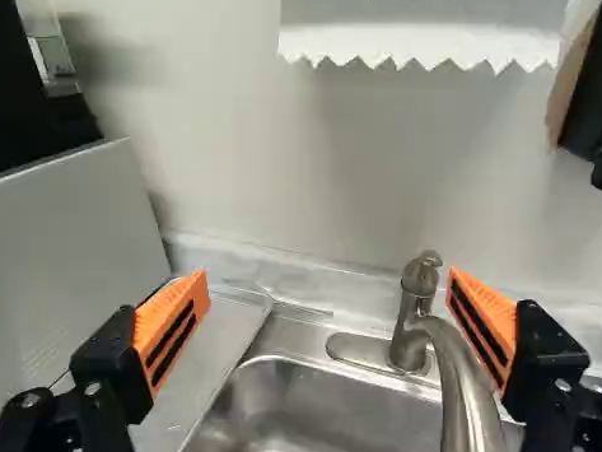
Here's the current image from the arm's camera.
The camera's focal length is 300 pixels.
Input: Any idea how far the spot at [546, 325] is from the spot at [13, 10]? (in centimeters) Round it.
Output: 59
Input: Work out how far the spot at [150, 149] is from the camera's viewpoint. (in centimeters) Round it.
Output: 59
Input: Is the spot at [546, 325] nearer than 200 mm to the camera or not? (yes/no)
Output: yes
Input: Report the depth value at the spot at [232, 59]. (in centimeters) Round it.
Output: 44
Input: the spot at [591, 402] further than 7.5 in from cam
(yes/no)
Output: no
